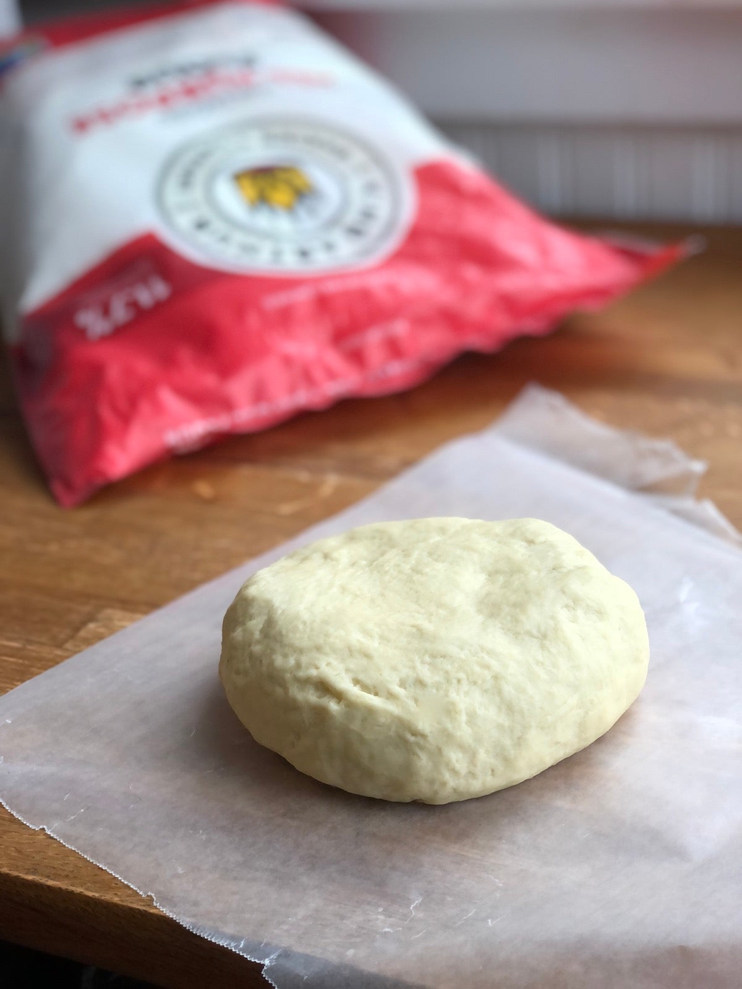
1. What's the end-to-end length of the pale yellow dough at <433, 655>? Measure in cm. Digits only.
12.3
